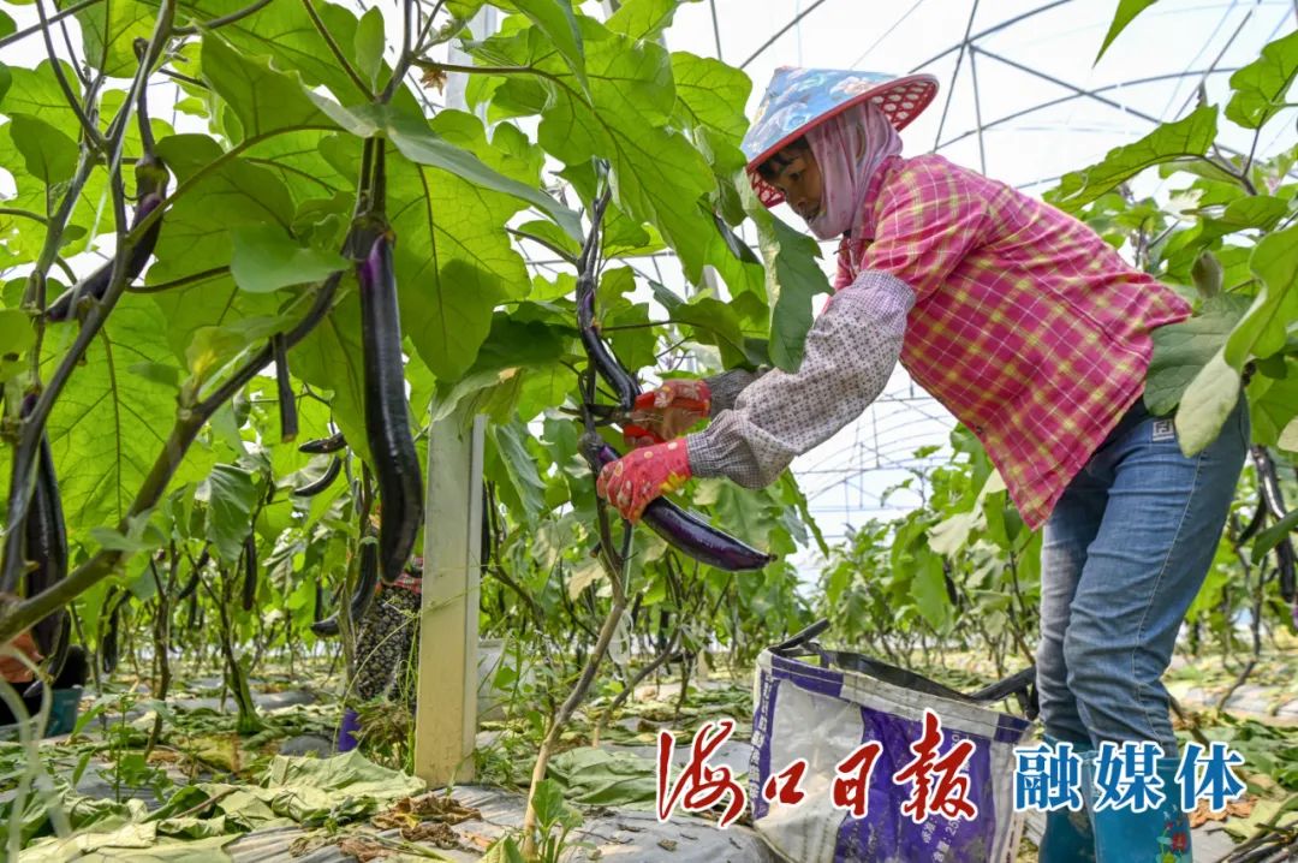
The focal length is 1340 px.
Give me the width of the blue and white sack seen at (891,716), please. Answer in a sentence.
The blue and white sack seen at (891,716) is approximately 0.45 metres in width.
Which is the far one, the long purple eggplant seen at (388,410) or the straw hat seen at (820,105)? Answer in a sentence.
In terms of distance to the camera, between the long purple eggplant seen at (388,410) and the straw hat seen at (820,105) the larger belongs to the straw hat.
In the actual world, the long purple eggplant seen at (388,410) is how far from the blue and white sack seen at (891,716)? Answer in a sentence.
The vector from the long purple eggplant seen at (388,410) to the blue and white sack seen at (891,716) has a length of 1.19 metres.
